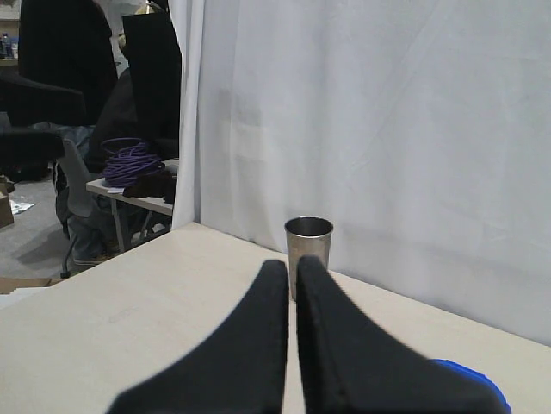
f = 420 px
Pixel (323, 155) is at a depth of 831 millimetres.
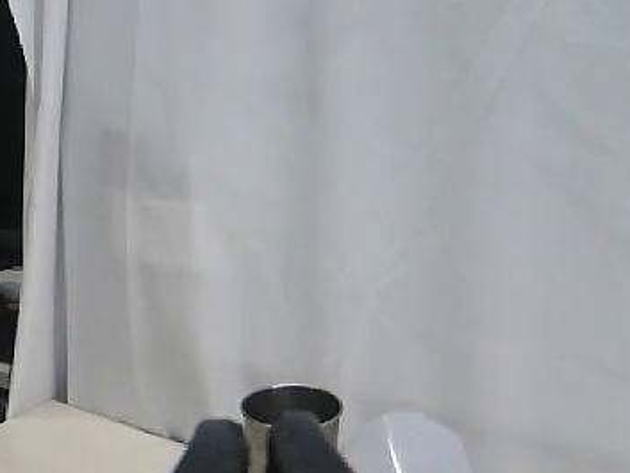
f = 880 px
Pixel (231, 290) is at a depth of 899 millimetres.
